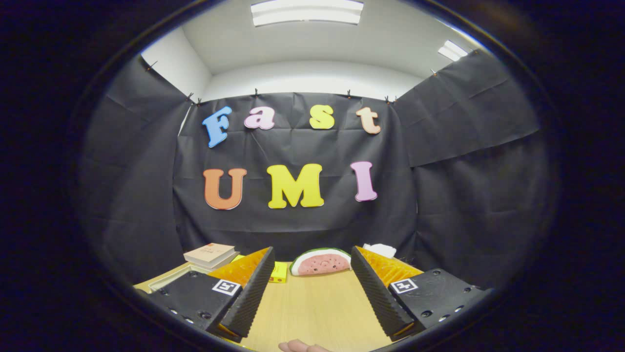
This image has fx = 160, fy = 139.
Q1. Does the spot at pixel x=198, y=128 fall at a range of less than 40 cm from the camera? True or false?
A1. false

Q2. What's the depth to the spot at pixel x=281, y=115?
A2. 112.0 cm

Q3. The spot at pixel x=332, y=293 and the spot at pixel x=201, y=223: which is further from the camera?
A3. the spot at pixel x=201, y=223

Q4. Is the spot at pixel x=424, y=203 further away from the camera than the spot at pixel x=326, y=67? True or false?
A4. false

